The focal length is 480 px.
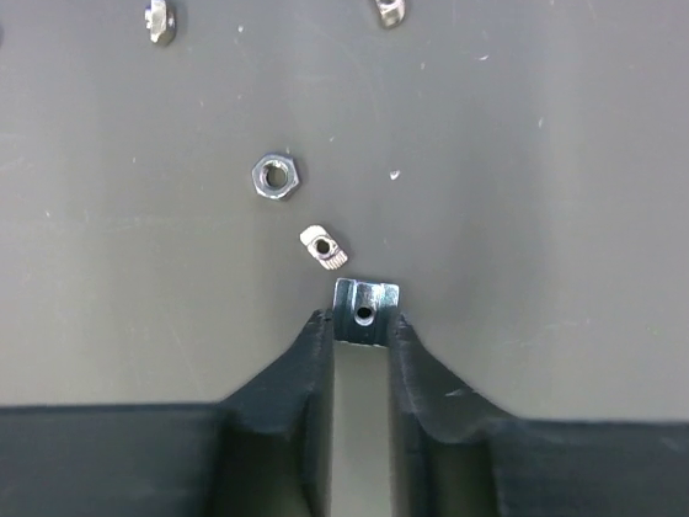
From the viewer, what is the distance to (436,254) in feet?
0.492

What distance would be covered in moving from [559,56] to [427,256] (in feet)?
0.241

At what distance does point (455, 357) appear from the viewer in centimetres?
15.1

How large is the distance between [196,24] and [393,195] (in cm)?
8.1

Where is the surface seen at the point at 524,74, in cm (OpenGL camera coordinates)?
(5.5, 5.6, -14.5)

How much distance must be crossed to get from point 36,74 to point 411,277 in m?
0.135

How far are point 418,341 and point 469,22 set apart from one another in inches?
3.91

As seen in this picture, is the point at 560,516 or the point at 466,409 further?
the point at 466,409

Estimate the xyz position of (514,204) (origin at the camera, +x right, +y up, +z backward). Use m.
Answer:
(0.053, 0.017, -0.148)

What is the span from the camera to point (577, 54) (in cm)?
14.4

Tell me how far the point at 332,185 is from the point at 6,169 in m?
0.105

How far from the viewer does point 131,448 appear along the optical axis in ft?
0.107

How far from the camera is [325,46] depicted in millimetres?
148

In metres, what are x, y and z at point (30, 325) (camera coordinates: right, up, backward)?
(-0.103, -0.022, -0.158)

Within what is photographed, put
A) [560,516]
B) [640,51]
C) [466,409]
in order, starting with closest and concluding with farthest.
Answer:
[560,516] → [466,409] → [640,51]

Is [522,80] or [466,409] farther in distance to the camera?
[522,80]

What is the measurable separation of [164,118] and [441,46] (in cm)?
8.9

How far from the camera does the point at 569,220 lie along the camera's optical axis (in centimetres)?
14.7

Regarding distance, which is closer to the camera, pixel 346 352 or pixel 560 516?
pixel 560 516

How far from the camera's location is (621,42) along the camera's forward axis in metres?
0.143

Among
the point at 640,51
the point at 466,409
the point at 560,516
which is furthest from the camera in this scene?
the point at 640,51

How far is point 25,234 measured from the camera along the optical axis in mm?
157

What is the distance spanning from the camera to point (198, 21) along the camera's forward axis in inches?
5.90
